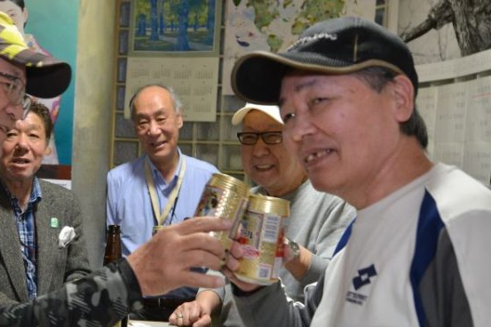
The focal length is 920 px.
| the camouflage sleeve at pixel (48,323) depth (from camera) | 139 centimeters |
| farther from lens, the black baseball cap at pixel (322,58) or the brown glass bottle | the brown glass bottle |
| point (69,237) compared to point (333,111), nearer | point (333,111) |
